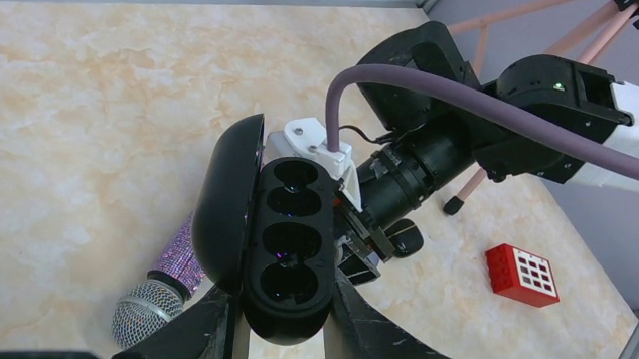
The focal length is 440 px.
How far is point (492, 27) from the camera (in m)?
0.838
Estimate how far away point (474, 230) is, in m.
0.629
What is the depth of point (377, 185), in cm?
34.4
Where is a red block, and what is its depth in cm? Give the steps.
Location: (518, 270)
Edges: (487, 264), (554, 286)
Apparent size = √((554 − 487)² + (286 − 264)²) = 71 px
Actual size ≈ 10.0 cm
Distance from the camera = focal length × actual size ÷ apparent size = 440 × 10.0 ÷ 71 = 62.0 cm
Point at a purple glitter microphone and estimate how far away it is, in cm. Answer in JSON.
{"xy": [148, 308], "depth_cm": 31.1}
